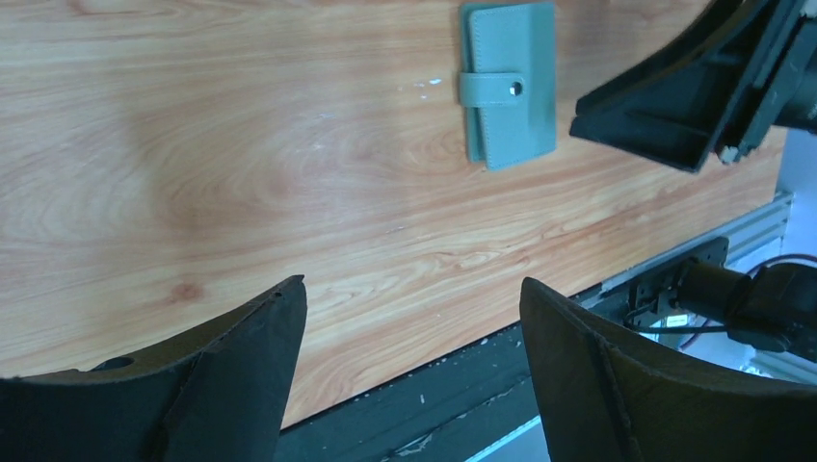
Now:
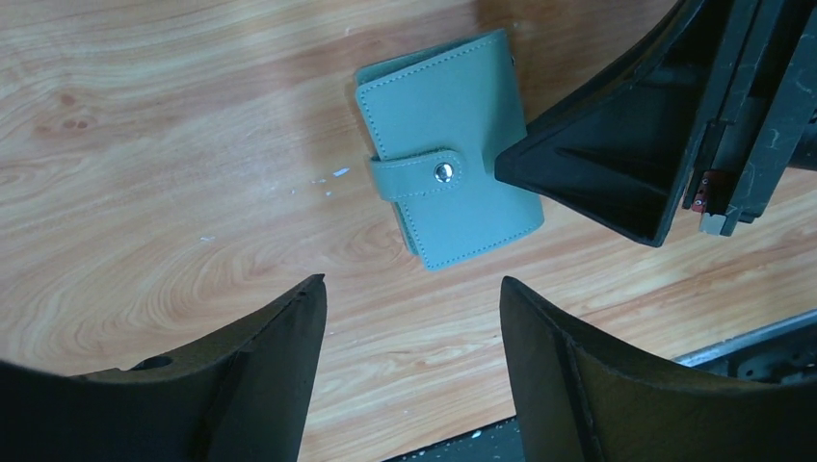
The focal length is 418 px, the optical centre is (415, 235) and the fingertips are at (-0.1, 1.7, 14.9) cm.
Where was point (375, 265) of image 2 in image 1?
[443, 167]
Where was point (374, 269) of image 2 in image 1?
[441, 170]
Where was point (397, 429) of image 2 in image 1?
[430, 334]
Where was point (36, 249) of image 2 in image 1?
[166, 91]
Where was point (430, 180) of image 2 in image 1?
[506, 93]
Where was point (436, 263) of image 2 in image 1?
[496, 164]
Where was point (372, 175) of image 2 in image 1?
[458, 87]
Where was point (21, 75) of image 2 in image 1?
out of view
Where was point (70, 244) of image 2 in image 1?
[202, 94]
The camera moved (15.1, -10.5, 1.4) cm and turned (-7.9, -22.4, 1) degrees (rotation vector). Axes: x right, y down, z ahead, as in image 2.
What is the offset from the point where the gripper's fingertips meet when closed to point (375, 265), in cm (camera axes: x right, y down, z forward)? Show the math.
In image 1: (443, 167)
Lens distortion: small
Corrected for the turn = (443, 167) rotated by (7.9, 22.4, -1) degrees = (624, 92)
Disparity in x = 624 - 375 = 249 px
Pixels from centre = 624 - 415 = 209 px
Depth = (focal length * move right - pixels from centre * move ahead) / disparity = (418 * 15.1 - 209 * 1.4) / 249 = (6311.8 - 292.6) / 249 = 6019.2 / 249 = 24.2 cm
Right of the camera = (x - centre x) * depth / focal length = (375 - 415) * 24.2 / 418 = -2.3 cm
Down from the camera = (y - centre y) * depth / focal length = (265 - 235) * 24.2 / 418 = 1.7 cm
Offset = (right, down, depth) - fingertips = (-2.3, 1.7, 24.2) - (-0.1, 1.7, 14.9) = (-2.2, 0.0, 9.3) cm
Between the fingers? no
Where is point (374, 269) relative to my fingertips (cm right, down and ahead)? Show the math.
In image 1: (441, 170)
Lens distortion: small
Corrected for the turn = (441, 170) rotated by (7.9, 22.4, -1) degrees = (621, 96)
Disparity in x = 621 - 374 = 247 px
Pixels from centre = 621 - 415 = 206 px
Depth = (focal length * move right - pixels from centre * move ahead) / disparity = (418 * 15.1 - 206 * 1.4) / 247 = (6311.8 - 288.4) / 247 = 6023.4 / 247 = 24.4 cm
Right of the camera = (x - centre x) * depth / focal length = (374 - 415) * 24.4 / 418 = -2.4 cm
Down from the camera = (y - centre y) * depth / focal length = (269 - 235) * 24.4 / 418 = 2.0 cm
Offset = (right, down, depth) - fingertips = (-2.4, 2.0, 24.4) - (-0.1, 1.7, 14.9) = (-2.3, 0.3, 9.5) cm
Between the fingers? no
